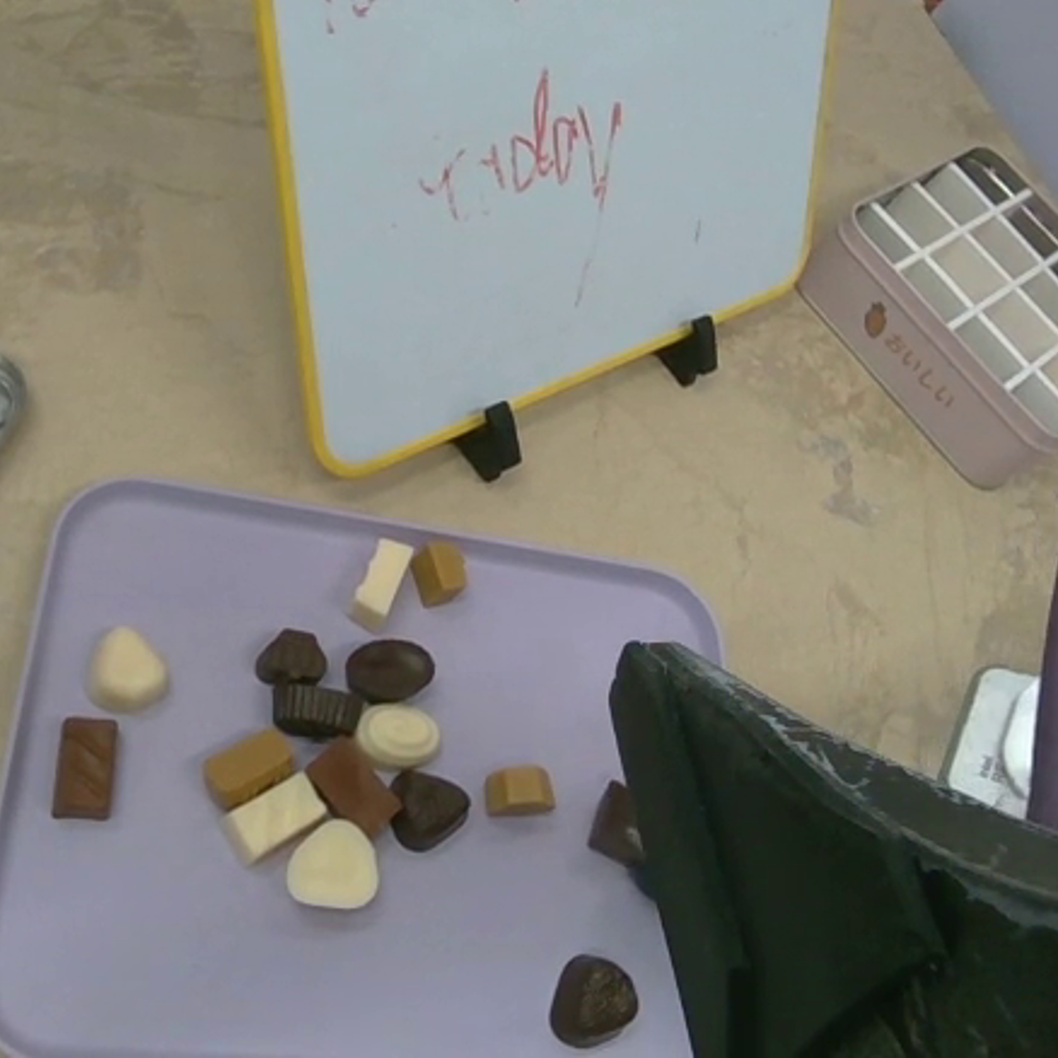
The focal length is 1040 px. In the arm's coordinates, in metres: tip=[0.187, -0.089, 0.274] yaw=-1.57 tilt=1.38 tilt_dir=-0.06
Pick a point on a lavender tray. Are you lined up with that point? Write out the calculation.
Lavender tray: at (136, 962)
Going straight down, the gripper lands at: (146, 929)
Error right in the picture ≈ -0.002 m
Error up in the picture ≈ -0.010 m
Picture right, in the arm's axes = (cos(yaw), sin(yaw)) = (cos(-1.57), sin(-1.57)) = (0.001, -1.000)
Picture up, in the arm's axes = (-sin(yaw), cos(yaw)) = (1.000, 0.001)
Move = error right · picture right + error up · picture up = -0.002 · (0.001, -1.000) + (-0.010) · (1.000, 0.001) = (-0.010, 0.002) m
Goal = tip + move = (0.187, -0.089) + (-0.010, 0.002) = (0.177, -0.087) m
Length of the move = √((-0.010)² + 0.002²) = 0.010 m
Lined up (within 0.02 m)? 0.010 < 0.02, so yes
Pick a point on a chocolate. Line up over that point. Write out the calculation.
Chocolate: at (329, 766)
Going straight down, the gripper lands at: (146, 929)
Error right in the picture ≈ 0.061 m
Error up in the picture ≈ 0.058 m
Picture right, in the arm's axes = (cos(yaw), sin(yaw)) = (cos(-1.57), sin(-1.57)) = (0.001, -1.000)
Picture up, in the arm's axes = (-sin(yaw), cos(yaw)) = (1.000, 0.001)
Move = error right · picture right + error up · picture up = 0.061 · (0.001, -1.000) + 0.058 · (1.000, 0.001) = (0.058, -0.061) m
Goal = tip + move = (0.187, -0.089) + (0.058, -0.061) = (0.245, -0.150) m
Length of the move = √(0.058² + (-0.061)²) = 0.084 m
Lined up before the move (within 0.02 m)? 0.084 ≥ 0.02, so no
